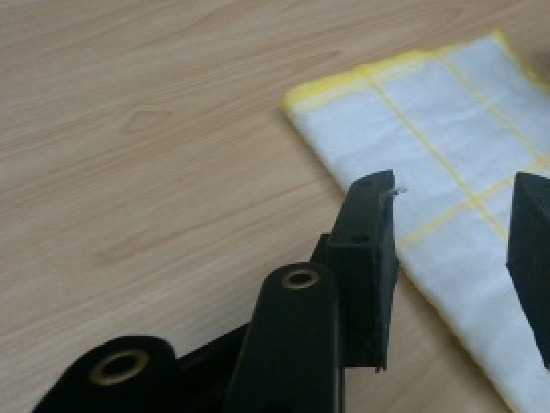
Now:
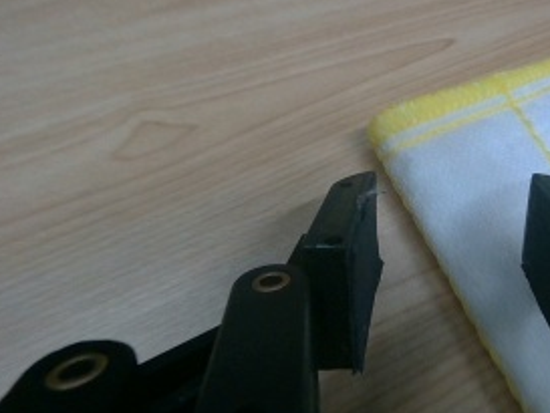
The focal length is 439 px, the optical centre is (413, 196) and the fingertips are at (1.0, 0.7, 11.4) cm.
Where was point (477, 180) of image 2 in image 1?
[350, 123]
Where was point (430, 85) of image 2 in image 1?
[319, 75]
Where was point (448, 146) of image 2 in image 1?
[330, 107]
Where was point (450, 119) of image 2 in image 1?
[331, 92]
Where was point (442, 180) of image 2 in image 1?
[328, 124]
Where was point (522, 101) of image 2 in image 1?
[378, 80]
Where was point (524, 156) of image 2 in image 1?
[378, 109]
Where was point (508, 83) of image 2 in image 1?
[369, 70]
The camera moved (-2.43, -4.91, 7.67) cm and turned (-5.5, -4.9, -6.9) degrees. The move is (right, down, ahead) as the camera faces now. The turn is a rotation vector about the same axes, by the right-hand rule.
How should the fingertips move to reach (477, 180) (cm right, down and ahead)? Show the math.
In image 1: (350, 123)
Lens distortion: small
Corrected for the turn = (350, 123) rotated by (5.5, 4.9, 6.9) degrees = (399, 75)
Shift in y = 75 - 180 = -105 px
Pixels from centre = 75 - 196 = -121 px
Depth = (focal length · move down - pixels from centre · move ahead) / shift = (439 · (-4.91) - (-121) · 7.67) / (-105) = (-2155.49 - (-928.07)) / (-105) = -1227.42 / (-105) = 11.7 cm
Right of the camera = (x - centre x) · depth / focal length = (477 - 413) · 11.7 / 439 = 1.7 cm
Down from the camera = (y - centre y) · depth / focal length = (180 - 196) · 11.7 / 439 = -0.4 cm
From the fingertips = (right, down, depth) - fingertips = (1.7, -0.4, 11.7) - (1.0, 0.7, 11.4) = (0.7, -1.1, 0.3) cm
Between the fingers? maybe
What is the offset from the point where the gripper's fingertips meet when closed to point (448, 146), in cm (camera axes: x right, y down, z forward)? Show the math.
In image 1: (330, 107)
Lens distortion: small
Corrected for the turn = (330, 107) rotated by (5.5, 4.9, 6.9) degrees = (381, 56)
Shift in y = 56 - 146 = -90 px
Pixels from centre = 56 - 196 = -140 px
Depth = (focal length · move down - pixels from centre · move ahead) / shift = (439 · (-4.91) - (-140) · 7.67) / (-90) = (-2155.49 - (-1073.8)) / (-90) = -1081.69 / (-90) = 12.0 cm
Right of the camera = (x - centre x) · depth / focal length = (448 - 413) · 12.0 / 439 = 1.0 cm
Down from the camera = (y - centre y) · depth / focal length = (146 - 196) · 12.0 / 439 = -1.4 cm
From the fingertips = (right, down, depth) - fingertips = (1.0, -1.4, 12.0) - (1.0, 0.7, 11.4) = (0.0, -2.1, 0.6) cm
Between the fingers? maybe
